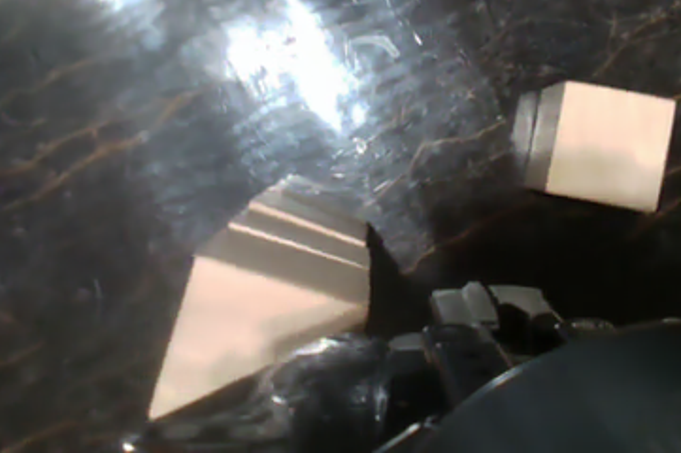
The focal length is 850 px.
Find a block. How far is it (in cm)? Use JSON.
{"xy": [593, 129], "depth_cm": 37.8}
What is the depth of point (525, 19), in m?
0.43
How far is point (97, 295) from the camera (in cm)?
43.1
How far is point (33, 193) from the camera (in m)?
0.43
